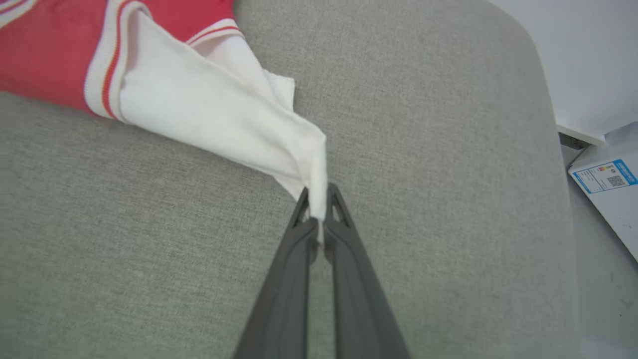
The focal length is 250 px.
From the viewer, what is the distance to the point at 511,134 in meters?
0.21

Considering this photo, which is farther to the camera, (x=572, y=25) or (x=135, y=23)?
(x=572, y=25)

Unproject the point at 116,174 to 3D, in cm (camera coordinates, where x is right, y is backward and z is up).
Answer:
(-11.5, -13.5, 0.1)

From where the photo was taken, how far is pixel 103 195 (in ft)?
0.43

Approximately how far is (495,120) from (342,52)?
14.4 cm

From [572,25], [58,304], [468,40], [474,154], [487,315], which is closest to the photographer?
[58,304]

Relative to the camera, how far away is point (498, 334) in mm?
150

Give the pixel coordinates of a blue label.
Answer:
(605, 176)

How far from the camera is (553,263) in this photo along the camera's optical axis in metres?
0.18

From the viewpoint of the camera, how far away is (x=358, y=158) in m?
0.17

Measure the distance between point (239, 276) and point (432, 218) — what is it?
0.13 m

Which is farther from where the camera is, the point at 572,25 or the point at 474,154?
the point at 572,25

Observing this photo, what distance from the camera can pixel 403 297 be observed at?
0.478 ft

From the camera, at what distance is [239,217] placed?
5.55 inches

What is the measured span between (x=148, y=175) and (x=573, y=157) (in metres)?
1.03

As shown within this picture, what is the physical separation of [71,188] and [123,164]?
2.9cm

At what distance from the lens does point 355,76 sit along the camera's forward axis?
18.8 centimetres

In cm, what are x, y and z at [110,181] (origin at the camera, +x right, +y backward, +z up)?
(-11.7, -13.3, -0.3)
